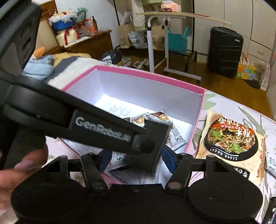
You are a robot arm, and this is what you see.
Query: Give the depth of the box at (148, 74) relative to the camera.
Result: Roughly 266 mm
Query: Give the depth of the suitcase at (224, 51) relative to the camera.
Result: Roughly 953 mm
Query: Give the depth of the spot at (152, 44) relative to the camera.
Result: Roughly 775 mm
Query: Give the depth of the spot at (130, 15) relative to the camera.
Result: Roughly 1259 mm
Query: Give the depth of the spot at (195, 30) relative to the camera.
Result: Roughly 1076 mm
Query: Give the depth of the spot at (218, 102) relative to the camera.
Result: Roughly 330 mm
